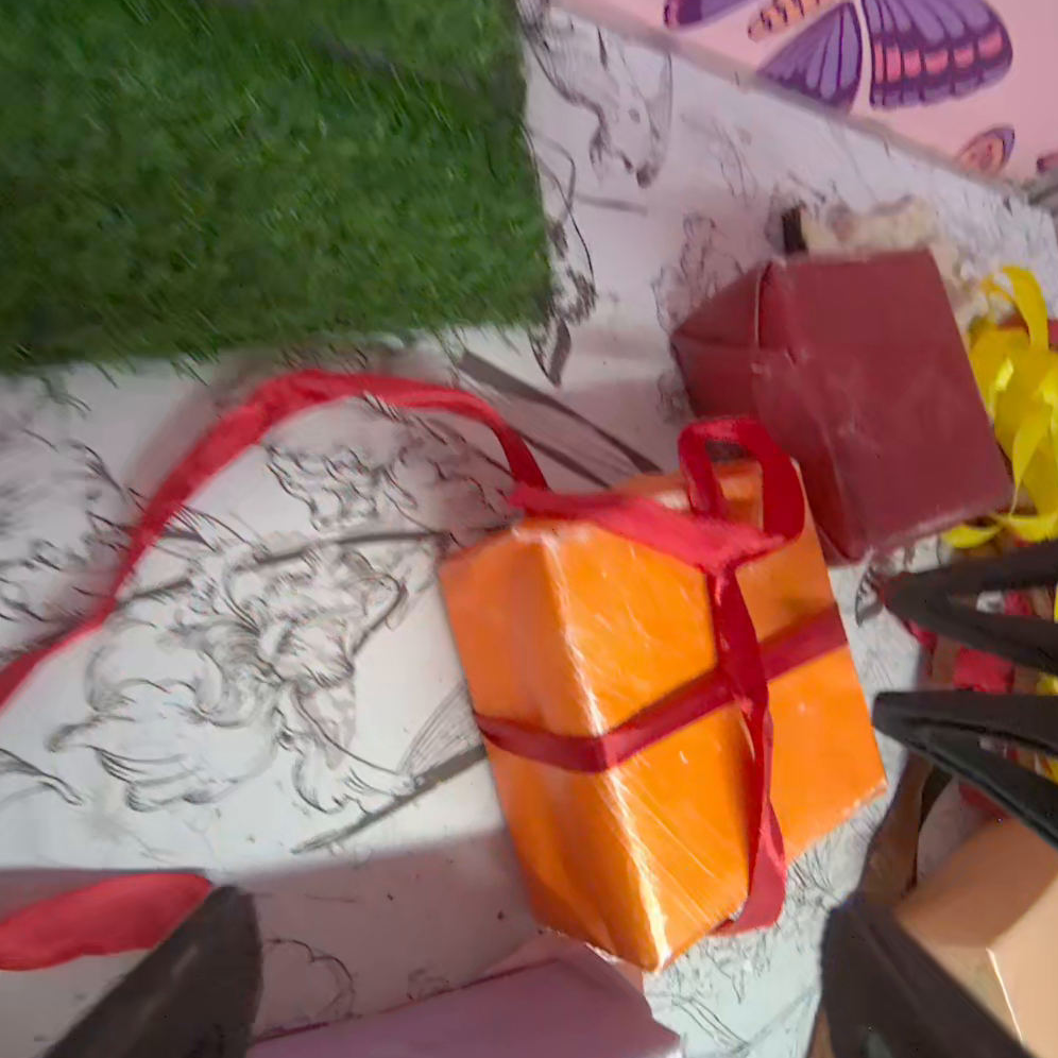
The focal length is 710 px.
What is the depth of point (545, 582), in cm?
22.7
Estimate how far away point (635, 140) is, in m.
0.409
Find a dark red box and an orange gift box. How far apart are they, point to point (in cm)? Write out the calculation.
Dark red box: at (829, 350), depth ≈ 32.7 cm
Orange gift box: at (581, 615), depth ≈ 22.7 cm
Offset across the image ≈ 15.7 cm
Depth offset = 32.7 − 22.7 = 10.0 cm
Total distance = √(offset across the image² + depth offset²) = √(15.7² + 10.0²) = 18.6 cm
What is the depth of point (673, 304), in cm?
39.6
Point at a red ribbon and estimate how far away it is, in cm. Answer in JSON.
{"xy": [114, 917], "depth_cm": 21.6}
